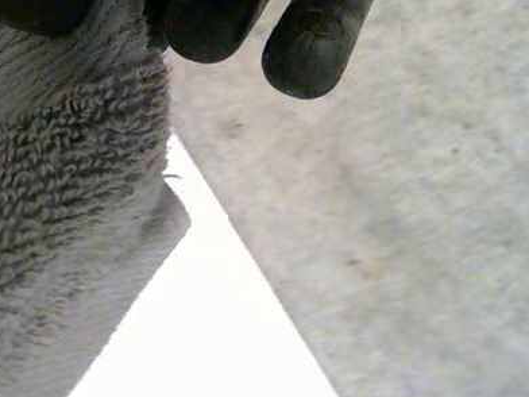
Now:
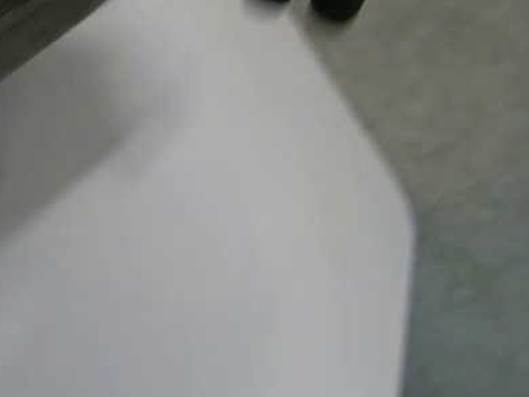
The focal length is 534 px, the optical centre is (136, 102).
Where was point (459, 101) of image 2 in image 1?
[419, 390]
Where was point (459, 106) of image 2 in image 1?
[420, 394]
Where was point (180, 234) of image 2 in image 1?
out of view
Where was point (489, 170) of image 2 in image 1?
out of view
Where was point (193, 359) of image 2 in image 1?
out of view
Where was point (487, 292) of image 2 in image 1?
out of view
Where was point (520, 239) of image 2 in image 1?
out of view
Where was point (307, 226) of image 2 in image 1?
out of view
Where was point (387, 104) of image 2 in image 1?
[359, 383]
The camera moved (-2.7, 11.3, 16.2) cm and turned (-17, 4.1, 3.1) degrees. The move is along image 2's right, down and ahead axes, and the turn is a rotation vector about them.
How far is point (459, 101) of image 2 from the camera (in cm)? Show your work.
Same point in image 1: (419, 390)
Lens distortion: small
With the camera's turn undone = (419, 390) rotated by (17, -4.1, -3.1) degrees = (356, 191)
Disparity in x = 356 - 459 = -103 px
Pixels from centre = 356 - 136 = 220 px
Depth = (focal length * move right - pixels from centre * move ahead) / disparity = (534 * (-2.7) - 220 * 16.2) / (-103) = (-1441.8 - 3564) / (-103) = -5005.8 / (-103) = 48.6 cm
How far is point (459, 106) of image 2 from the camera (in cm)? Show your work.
Same point in image 1: (420, 394)
Lens distortion: small
With the camera's turn undone = (420, 394) rotated by (17, -4.1, -3.1) degrees = (357, 194)
Disparity in x = 357 - 459 = -102 px
Pixels from centre = 357 - 136 = 221 px
Depth = (focal length * move right - pixels from centre * move ahead) / disparity = (534 * (-2.7) - 221 * 16.2) / (-102) = (-1441.8 - 3580.2) / (-102) = -5022 / (-102) = 49.2 cm
